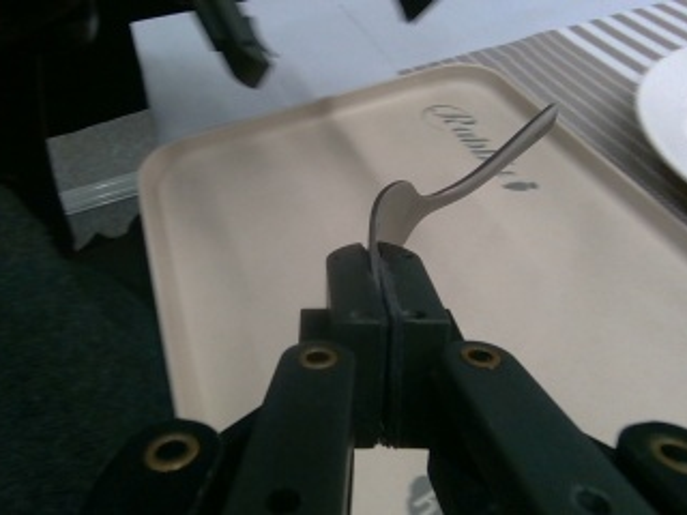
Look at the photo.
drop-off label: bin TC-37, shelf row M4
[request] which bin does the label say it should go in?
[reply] bin TC-37
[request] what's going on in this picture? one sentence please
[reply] a dark gripper is holding a metal utensil by one end over a beige tray, with striped fabric and part of a white plate off to the right.
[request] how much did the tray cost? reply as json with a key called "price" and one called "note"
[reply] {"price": null, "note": "can't tell the price from the photo"}
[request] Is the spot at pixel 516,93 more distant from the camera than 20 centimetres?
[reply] yes
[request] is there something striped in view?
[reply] yes, there is
